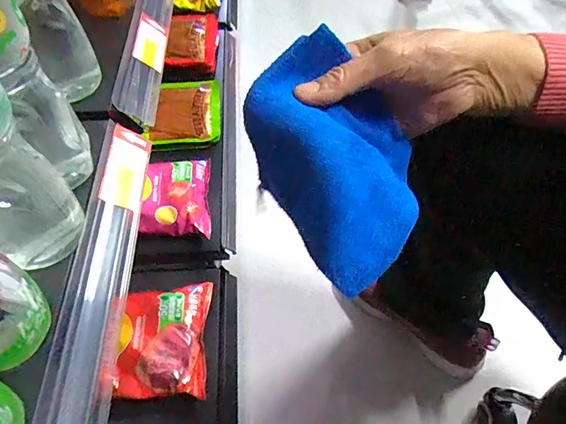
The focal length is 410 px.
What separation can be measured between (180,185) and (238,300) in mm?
214

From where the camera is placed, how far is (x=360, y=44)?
28.0 cm

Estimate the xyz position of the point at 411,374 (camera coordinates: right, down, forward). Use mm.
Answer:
(204, 257, 654)

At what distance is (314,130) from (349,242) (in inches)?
2.81

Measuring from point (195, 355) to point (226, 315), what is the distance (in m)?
0.105

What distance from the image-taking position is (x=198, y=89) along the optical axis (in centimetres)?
84.9

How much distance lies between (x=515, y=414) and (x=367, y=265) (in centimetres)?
52.7

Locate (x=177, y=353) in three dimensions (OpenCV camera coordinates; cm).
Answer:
(-14.1, 18.9, 55.2)

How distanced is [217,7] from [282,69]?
2.959 feet

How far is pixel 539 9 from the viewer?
4.039ft

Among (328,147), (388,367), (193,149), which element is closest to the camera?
(328,147)

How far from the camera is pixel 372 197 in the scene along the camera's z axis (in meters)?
0.247

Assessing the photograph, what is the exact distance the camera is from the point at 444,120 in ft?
0.963

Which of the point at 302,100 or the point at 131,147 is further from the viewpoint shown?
the point at 131,147

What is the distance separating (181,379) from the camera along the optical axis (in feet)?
1.761

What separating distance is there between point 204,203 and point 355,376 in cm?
37.2

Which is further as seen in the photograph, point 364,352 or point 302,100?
point 364,352

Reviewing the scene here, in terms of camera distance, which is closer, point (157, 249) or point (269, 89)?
point (269, 89)

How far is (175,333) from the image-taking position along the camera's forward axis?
0.566 metres

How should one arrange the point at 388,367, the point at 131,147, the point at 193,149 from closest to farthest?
the point at 131,147, the point at 388,367, the point at 193,149

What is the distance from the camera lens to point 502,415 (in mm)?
596

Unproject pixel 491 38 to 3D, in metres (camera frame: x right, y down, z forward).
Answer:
(0.137, -0.114, 0.272)

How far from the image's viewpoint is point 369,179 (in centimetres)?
24.9
